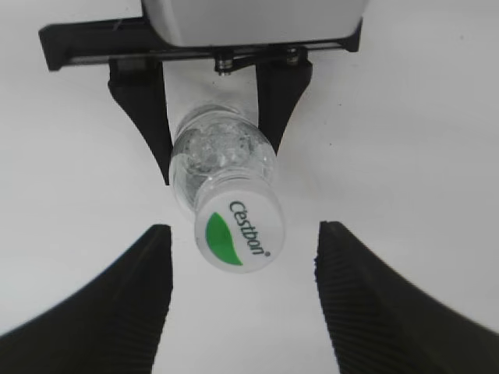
Query: How far past the fingertips, in the pointing direction, is the white cap at (238,229)? In centimetres, please.
Result: The white cap at (238,229) is 0.9 cm ahead.
Query: Work out how much the end effector should move sideways and vertically to point at the white cap at (238,229). In centimetres, please.
Result: 0.3 cm left and 0.3 cm up in the tool frame.
